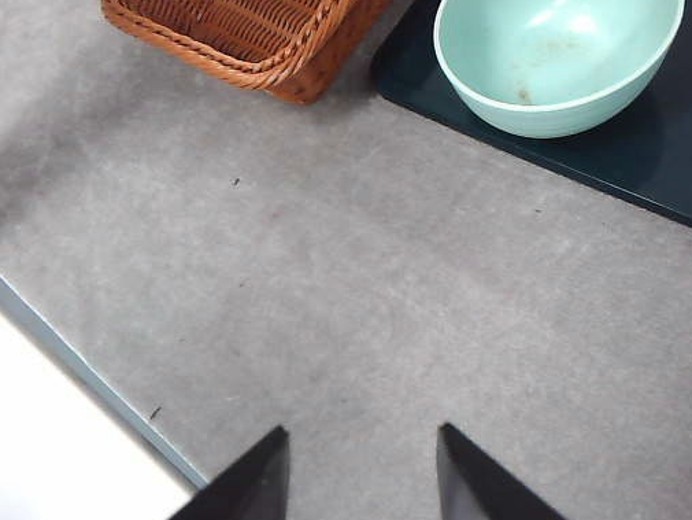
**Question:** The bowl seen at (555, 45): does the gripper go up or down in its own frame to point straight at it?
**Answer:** In the gripper frame, pointing straight at the bowl seen at (555, 45) requires the gripper to move up.

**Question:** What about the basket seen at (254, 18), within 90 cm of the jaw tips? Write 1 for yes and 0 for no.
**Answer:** 1

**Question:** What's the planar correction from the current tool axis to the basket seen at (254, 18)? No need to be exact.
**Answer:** It's 3 in left and 4 in up in the gripper's frame.

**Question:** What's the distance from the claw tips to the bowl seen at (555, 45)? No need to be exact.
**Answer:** It measures 13 in.

